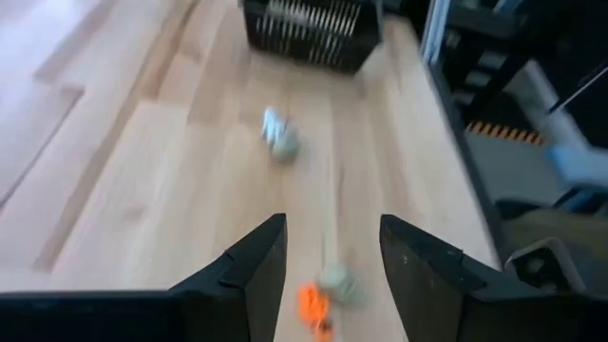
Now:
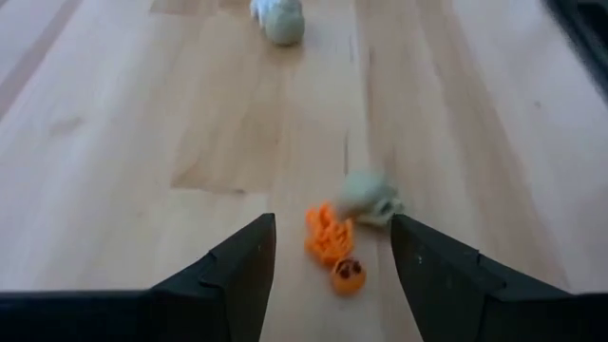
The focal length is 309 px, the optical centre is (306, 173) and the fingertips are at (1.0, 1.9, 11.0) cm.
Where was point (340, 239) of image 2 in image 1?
[320, 310]
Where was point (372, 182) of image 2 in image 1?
[340, 275]
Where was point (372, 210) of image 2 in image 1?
[340, 292]
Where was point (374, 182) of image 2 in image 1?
[341, 275]
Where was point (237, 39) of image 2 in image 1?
[251, 152]
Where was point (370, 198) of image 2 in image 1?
[339, 285]
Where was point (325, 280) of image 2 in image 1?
[310, 335]
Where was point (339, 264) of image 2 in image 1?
[320, 322]
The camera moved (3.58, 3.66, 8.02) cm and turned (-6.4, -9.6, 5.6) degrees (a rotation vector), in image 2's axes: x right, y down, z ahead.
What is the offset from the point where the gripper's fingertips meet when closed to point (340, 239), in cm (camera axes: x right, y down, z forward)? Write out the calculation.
Same point in image 1: (320, 310)
Lens distortion: small
Corrected for the turn = (320, 310) rotated by (6.4, 9.6, -5.6) degrees = (383, 269)
Disparity in x = 383 − 340 = 43 px
Pixels from centre = 383 − 306 = 77 px
Depth = (focal length × move right − pixels from centre × move ahead) / disparity = (309 × 3.58 − 77 × 8.02) / 43 = (1106.22 − 617.54) / 43 = 488.68 / 43 = 11.4 cm
Right of the camera = (x − centre x) × depth / focal length = (340 − 306) × 11.4 / 309 = 1.3 cm
Down from the camera = (y − centre y) × depth / focal length = (239 − 173) × 11.4 / 309 = 2.4 cm
From the fingertips = (right, down, depth) − fingertips = (1.3, 2.4, 11.4) − (1.0, 1.9, 11.0) = (0.3, 0.5, 0.4) cm
Between the fingers? yes
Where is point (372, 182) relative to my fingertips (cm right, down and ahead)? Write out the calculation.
Same point in image 1: (340, 275)
Lens distortion: small
Corrected for the turn = (340, 275) rotated by (6.4, 9.6, -5.6) degrees = (400, 234)
Disparity in y = 234 − 182 = 52 px
Pixels from centre = 234 − 173 = 61 px
Depth = (focal length × move down − pixels from centre × move ahead) / disparity = (309 × 3.66 − 61 × 8.02) / 52 = (1130.94 − 489.22) / 52 = 641.72 / 52 = 12.3 cm
Right of the camera = (x − centre x) × depth / focal length = (372 − 306) × 12.3 / 309 = 2.6 cm
Down from the camera = (y − centre y) × depth / focal length = (182 − 173) × 12.3 / 309 = 0.4 cm
From the fingertips = (right, down, depth) − fingertips = (2.6, 0.4, 12.3) − (1.0, 1.9, 11.0) = (1.6, -1.5, 1.3) cm
Between the fingers? no
